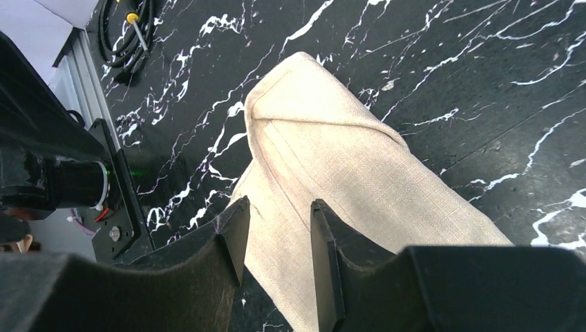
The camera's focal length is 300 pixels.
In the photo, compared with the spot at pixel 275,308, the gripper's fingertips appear higher.
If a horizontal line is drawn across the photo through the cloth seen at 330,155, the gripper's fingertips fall below it.
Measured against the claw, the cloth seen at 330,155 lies right.
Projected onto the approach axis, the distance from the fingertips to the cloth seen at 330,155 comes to 6 centimetres.
